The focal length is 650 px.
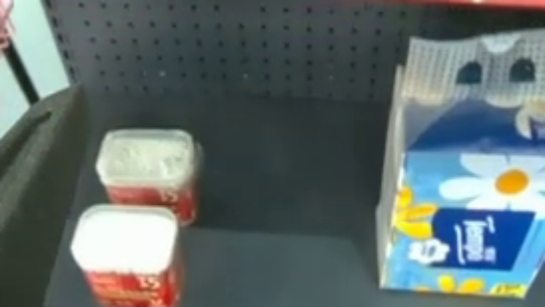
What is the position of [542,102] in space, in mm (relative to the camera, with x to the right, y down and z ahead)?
(203, -38, 485)

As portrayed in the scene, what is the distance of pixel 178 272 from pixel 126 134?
0.481 feet

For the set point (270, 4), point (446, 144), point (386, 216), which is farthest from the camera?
point (270, 4)

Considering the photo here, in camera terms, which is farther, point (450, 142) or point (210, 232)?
point (210, 232)

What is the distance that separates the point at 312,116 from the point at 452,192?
0.305 meters

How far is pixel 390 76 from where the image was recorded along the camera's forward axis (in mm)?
767

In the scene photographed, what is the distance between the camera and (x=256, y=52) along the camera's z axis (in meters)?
0.758

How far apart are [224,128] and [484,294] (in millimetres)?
339

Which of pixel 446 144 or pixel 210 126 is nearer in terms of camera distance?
pixel 446 144

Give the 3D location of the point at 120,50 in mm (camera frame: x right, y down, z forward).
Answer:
(-177, -121, 770)

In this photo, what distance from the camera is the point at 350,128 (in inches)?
30.08

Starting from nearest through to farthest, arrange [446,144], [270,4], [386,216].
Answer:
[446,144], [386,216], [270,4]

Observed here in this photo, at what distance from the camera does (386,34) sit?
718 mm

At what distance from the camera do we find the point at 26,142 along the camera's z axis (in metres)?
0.110

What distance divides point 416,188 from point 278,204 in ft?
0.741

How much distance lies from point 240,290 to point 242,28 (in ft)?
0.942

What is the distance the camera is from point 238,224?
68.1cm

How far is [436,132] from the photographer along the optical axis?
0.475 m

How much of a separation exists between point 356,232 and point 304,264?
6.5cm

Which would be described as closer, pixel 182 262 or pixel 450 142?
pixel 450 142

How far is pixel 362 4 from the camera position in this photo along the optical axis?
686 millimetres

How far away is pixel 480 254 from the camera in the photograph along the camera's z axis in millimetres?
556

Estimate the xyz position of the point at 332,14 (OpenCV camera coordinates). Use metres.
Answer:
(0.066, -0.150, 0.701)
